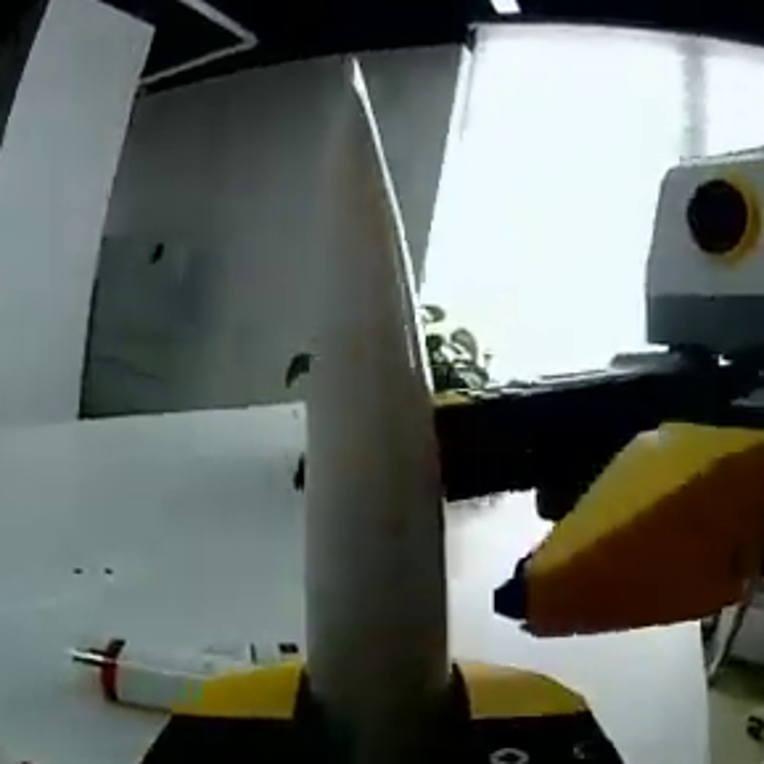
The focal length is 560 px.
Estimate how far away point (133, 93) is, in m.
2.573
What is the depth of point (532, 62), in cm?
228.3
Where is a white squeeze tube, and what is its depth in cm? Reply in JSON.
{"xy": [376, 646], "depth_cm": 9.0}
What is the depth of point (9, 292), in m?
2.293
